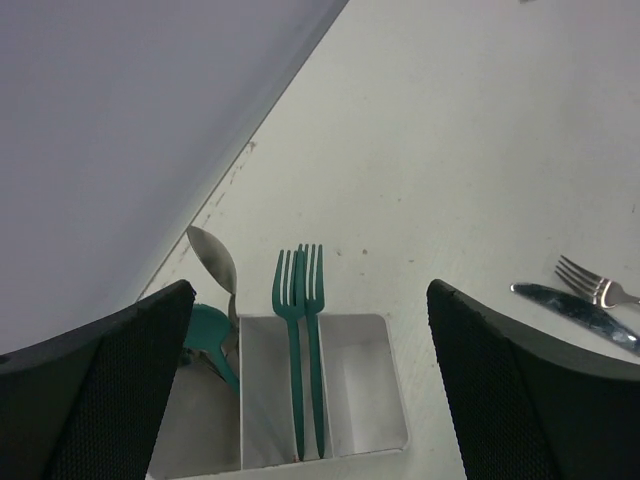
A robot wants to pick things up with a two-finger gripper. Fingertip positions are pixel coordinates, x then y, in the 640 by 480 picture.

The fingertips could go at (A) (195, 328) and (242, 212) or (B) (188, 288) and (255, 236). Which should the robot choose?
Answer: B

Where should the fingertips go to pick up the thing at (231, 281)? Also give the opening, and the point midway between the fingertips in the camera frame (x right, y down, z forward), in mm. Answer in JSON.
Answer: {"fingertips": [[200, 278], [247, 251]], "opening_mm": 35, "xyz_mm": [-66, 14, 251]}

